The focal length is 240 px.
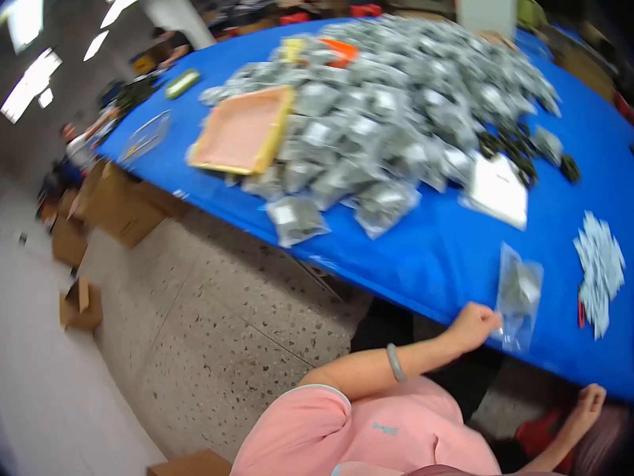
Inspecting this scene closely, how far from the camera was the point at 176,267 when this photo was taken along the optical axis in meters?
1.599

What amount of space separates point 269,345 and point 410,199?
106.6 centimetres

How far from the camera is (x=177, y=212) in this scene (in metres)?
1.643

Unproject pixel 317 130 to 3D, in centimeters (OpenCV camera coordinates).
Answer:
(0.4, -22.1, 46.6)

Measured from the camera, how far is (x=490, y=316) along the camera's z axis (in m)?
0.304

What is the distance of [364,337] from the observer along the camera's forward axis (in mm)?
611

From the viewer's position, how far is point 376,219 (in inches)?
17.52

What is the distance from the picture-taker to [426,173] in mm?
457

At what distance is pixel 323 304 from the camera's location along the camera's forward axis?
119.3cm

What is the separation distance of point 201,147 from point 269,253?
80.8 cm

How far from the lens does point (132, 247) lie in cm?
190.9

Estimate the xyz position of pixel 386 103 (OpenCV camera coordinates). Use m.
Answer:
(0.149, -0.280, 0.440)

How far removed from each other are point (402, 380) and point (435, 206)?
33.2 cm

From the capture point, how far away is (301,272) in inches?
52.18

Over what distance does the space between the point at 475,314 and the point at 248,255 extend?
1.331 meters

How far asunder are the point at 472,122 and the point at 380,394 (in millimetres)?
603

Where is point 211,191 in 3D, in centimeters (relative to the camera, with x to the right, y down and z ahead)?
(-31.6, -14.1, 67.1)

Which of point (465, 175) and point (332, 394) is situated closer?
point (332, 394)

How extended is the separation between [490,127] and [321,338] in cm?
112.2
